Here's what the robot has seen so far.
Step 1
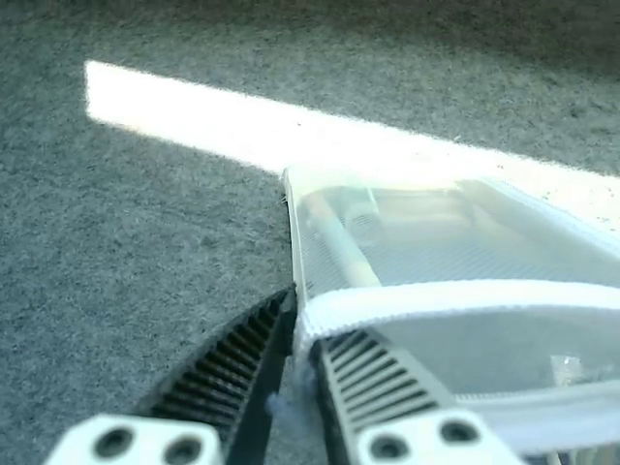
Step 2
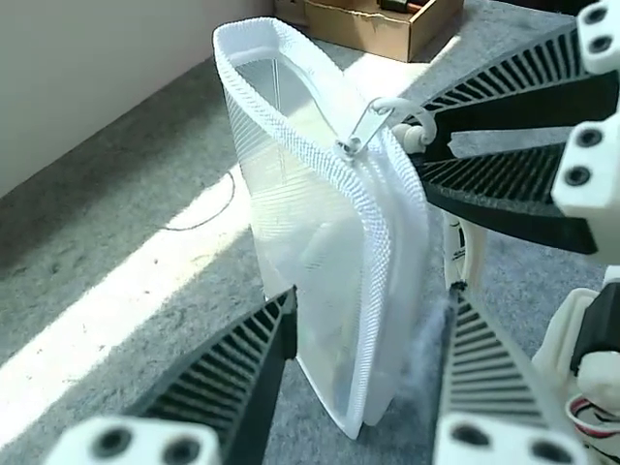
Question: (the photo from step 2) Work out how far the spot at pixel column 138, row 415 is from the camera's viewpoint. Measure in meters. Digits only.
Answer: 0.081

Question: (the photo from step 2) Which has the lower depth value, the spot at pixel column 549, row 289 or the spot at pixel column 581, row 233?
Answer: spot at pixel column 581, row 233

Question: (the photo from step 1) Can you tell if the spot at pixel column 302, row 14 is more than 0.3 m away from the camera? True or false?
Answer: true

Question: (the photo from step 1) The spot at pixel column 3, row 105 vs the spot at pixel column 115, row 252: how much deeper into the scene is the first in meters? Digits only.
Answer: 0.050

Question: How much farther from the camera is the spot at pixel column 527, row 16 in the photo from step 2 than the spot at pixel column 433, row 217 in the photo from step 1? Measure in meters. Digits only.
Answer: 0.250

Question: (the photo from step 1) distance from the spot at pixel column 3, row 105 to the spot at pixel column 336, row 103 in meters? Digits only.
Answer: 0.251

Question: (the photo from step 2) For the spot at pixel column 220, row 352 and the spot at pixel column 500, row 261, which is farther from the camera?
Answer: spot at pixel column 500, row 261

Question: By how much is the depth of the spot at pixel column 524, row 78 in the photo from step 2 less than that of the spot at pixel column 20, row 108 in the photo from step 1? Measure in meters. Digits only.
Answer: 0.179

